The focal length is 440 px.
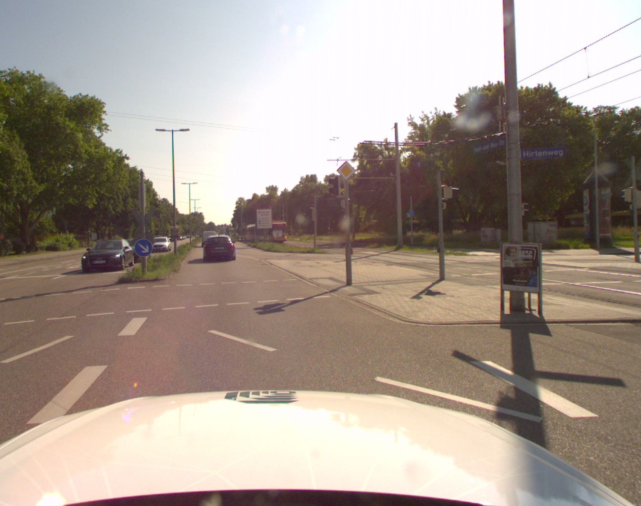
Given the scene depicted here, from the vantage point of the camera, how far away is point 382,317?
7.88 meters

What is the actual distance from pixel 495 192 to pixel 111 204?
2165 inches

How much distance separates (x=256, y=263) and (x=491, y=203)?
4647 centimetres

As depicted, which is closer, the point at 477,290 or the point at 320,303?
the point at 320,303

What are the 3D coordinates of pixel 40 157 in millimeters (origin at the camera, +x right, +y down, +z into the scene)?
(-27034, -9047, 37840)

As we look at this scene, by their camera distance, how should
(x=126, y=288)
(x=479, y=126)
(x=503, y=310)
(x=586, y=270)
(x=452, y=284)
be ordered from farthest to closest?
1. (x=479, y=126)
2. (x=586, y=270)
3. (x=452, y=284)
4. (x=126, y=288)
5. (x=503, y=310)

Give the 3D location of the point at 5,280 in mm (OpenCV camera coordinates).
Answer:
(-12340, 1090, 15442)

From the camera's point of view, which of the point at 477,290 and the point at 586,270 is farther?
the point at 586,270

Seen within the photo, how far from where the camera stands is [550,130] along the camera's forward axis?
4954cm

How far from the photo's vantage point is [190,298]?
9710 millimetres

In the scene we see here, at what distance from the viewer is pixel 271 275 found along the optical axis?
15427 mm

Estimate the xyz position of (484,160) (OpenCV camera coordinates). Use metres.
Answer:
(18.11, -10.59, 52.64)

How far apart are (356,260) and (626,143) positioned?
78.6 metres

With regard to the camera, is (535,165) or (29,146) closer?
(29,146)

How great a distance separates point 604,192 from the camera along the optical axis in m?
32.7

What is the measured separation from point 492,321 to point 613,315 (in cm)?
236

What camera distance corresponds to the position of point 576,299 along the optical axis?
1064 centimetres

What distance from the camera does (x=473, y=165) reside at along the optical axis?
5375 centimetres

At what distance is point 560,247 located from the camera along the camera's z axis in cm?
3167

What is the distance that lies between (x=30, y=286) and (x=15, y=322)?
265 inches

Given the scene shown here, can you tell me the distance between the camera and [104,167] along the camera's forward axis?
44923 mm

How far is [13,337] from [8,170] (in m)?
31.8

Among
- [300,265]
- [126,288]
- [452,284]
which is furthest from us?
[300,265]
